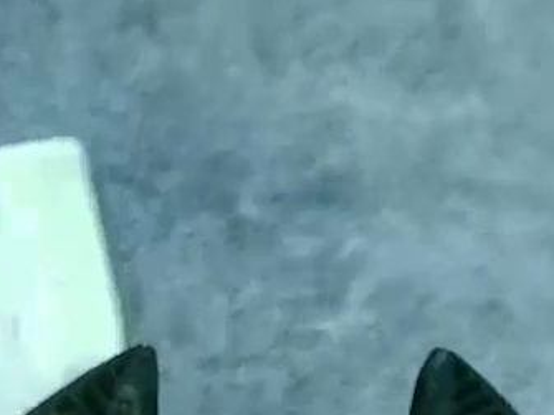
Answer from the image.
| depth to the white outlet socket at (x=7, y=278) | 14.1 centimeters. |
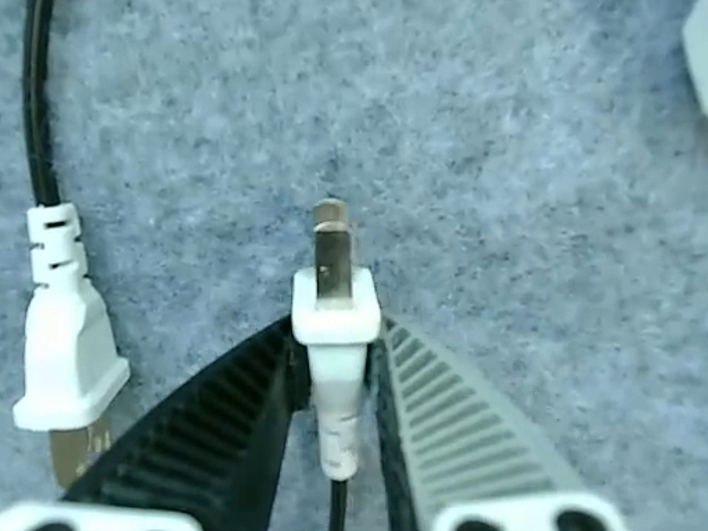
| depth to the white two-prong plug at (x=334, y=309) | 10.6 centimeters. |
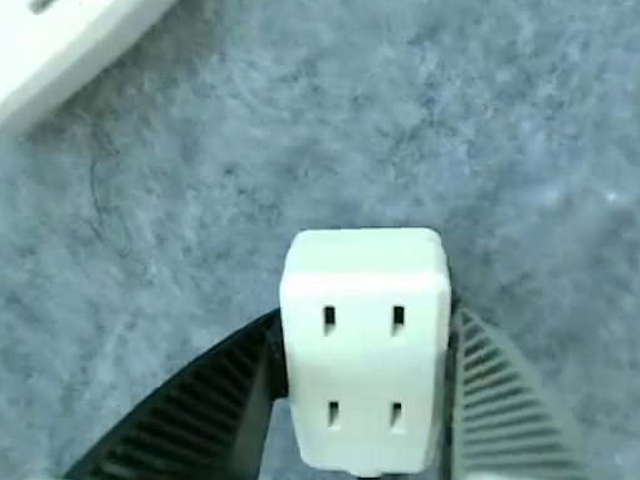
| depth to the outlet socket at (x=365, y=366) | 11.1 centimeters. |
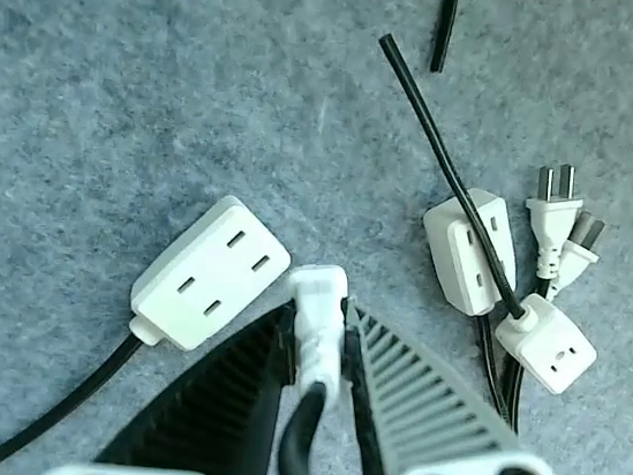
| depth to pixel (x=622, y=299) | 28.8 centimeters. |
